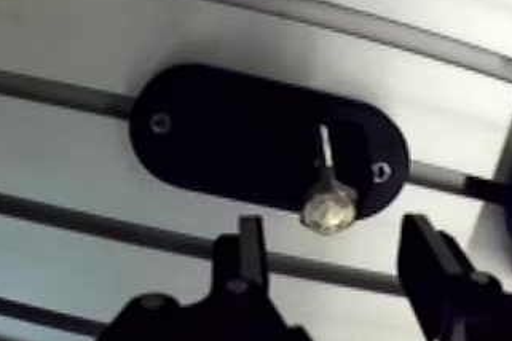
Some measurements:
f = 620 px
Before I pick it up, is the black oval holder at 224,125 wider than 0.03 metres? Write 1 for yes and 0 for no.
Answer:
1
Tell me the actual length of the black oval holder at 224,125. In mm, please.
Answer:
103 millimetres.
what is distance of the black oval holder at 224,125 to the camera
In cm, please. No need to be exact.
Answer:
Maybe 21 centimetres.
